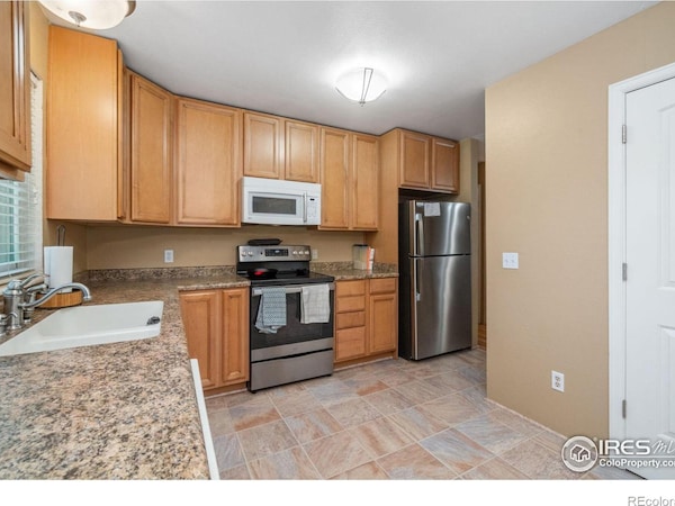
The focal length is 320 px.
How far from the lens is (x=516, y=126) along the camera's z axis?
7.14 feet

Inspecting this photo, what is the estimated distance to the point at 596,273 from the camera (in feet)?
5.82

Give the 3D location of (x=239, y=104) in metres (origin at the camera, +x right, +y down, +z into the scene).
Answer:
(-0.84, -1.28, 2.74)

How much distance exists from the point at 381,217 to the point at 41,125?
2.73 m

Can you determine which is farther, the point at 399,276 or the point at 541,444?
the point at 399,276

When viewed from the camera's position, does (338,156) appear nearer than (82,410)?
No

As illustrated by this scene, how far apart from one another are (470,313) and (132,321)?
314 cm

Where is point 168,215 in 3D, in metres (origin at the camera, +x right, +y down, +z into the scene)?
(-1.32, -0.29, 2.50)

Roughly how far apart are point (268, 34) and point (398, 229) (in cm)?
210

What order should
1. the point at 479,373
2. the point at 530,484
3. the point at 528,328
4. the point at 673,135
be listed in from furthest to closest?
the point at 479,373 → the point at 528,328 → the point at 673,135 → the point at 530,484

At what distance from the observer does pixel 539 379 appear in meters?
2.06

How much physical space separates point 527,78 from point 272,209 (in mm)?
2135

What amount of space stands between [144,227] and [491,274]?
2.86 m

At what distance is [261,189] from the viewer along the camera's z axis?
2.80 metres

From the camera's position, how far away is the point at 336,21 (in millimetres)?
1691

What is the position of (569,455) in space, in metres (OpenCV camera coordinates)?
(1.30, 1.14, 1.78)

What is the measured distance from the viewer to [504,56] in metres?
1.99

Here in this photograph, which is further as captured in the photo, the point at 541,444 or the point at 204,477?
the point at 541,444

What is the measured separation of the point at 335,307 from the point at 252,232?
1118 mm

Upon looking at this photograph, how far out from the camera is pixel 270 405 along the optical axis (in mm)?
2393

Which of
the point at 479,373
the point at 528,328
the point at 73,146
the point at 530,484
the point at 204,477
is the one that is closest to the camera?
the point at 204,477

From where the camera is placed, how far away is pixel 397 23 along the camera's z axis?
5.53ft

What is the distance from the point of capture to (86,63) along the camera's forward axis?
1.82 m
